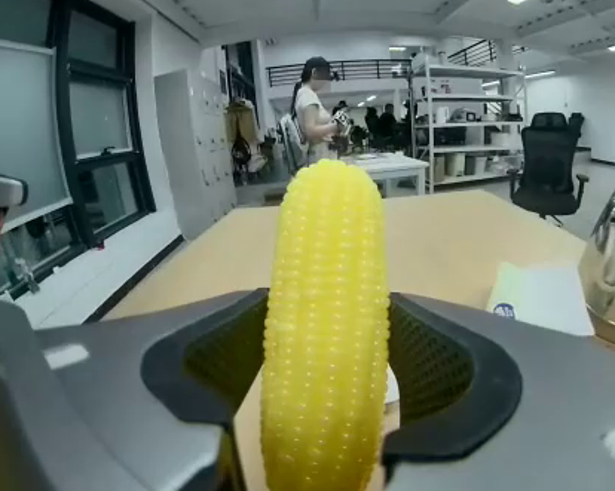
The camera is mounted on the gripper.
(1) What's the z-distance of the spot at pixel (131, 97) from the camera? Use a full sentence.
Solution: The range from the camera to the spot at pixel (131, 97) is 1.65 meters.
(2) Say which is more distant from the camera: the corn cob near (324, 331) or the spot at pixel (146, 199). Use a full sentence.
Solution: Depth comparison of the corn cob near (324, 331) and the spot at pixel (146, 199): the farther is the spot at pixel (146, 199).
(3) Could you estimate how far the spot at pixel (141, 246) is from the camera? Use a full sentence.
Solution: From the viewpoint of this photo, the spot at pixel (141, 246) is 1.97 meters away.
